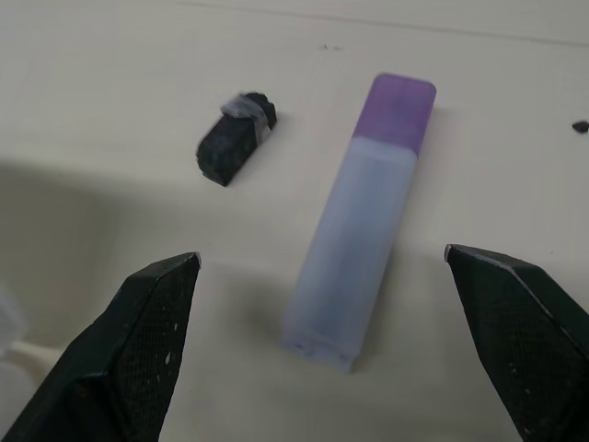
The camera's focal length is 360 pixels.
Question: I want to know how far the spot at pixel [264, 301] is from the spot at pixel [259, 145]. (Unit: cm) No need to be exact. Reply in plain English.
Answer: The distance is about 7 cm.

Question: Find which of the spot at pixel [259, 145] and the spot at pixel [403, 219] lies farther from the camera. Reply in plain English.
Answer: The spot at pixel [259, 145] is farther.

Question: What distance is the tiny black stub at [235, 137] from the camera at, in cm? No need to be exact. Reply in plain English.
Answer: Maybe 14 cm.

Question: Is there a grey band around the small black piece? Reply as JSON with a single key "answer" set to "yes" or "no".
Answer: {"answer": "yes"}

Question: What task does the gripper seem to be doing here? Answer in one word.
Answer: Grasping

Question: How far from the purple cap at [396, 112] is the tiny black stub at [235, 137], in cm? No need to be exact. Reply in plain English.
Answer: About 6 cm.

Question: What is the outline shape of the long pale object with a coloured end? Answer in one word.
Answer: Rectangular

